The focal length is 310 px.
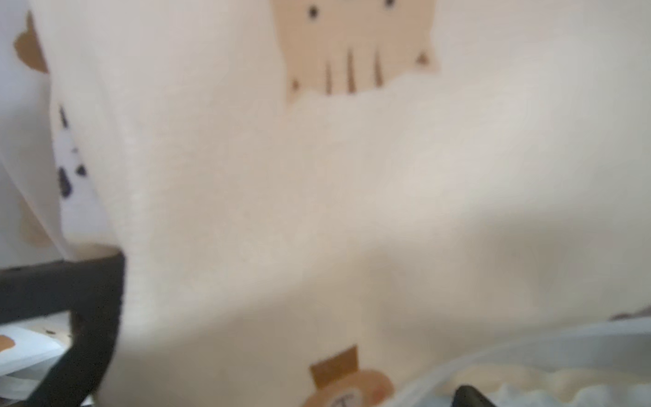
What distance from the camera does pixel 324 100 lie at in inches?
2.76

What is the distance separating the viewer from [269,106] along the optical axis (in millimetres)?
66

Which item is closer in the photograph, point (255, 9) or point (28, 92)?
point (255, 9)

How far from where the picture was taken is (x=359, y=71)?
0.236 feet

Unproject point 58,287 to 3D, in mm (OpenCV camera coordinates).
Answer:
(-60, 18, 64)

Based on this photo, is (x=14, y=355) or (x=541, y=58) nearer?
(x=541, y=58)

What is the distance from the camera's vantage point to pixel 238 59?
0.063 m

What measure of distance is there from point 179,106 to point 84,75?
19 millimetres

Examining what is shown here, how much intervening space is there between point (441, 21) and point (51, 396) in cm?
11.6

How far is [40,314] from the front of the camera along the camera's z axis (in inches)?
2.42

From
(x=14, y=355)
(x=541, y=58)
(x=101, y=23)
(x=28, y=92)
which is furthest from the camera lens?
(x=14, y=355)

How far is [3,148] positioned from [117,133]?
113 mm

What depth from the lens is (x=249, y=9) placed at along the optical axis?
0.209 ft

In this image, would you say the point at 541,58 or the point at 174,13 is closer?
the point at 174,13

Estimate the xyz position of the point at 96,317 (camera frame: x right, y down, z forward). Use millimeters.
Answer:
(-54, 25, 67)

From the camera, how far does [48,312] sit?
0.062 metres

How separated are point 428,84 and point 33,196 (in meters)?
0.155

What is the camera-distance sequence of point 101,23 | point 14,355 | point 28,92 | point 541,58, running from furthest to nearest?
point 14,355 → point 28,92 → point 541,58 → point 101,23

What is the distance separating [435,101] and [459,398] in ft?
0.255

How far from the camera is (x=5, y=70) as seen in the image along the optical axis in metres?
0.117

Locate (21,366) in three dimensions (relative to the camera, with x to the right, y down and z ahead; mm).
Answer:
(-222, 111, 200)

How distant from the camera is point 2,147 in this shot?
4.75 inches

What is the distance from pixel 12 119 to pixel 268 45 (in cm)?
12.8
